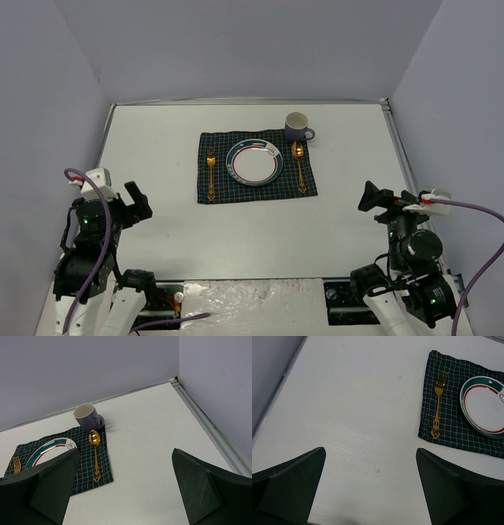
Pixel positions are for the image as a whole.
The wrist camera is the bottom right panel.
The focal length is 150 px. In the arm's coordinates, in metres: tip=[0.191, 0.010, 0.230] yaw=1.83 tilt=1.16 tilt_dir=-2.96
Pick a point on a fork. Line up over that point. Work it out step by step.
Fork: at (438, 405)
Going straight down, the gripper lands at: (357, 465)
Offset right in the image ≈ 0.219 m
Offset up in the image ≈ 0.166 m
Image right, in the arm's axes = (cos(yaw), sin(yaw)) = (cos(1.83), sin(1.83)) = (-0.256, 0.967)
Image up, in the arm's axes = (-sin(yaw), cos(yaw)) = (-0.967, -0.256)
Move = offset right × image right + offset up × image up = 0.219 × (-0.256, 0.967) + 0.166 × (-0.967, -0.256) = (-0.217, 0.169) m
Goal = tip + move = (0.191, 0.010) + (-0.217, 0.169) = (-0.026, 0.179) m
Length of the move = √((-0.217)² + 0.169²) = 0.275 m
Lined up before moving (within 0.02 m)? 0.275 ≥ 0.02, so no
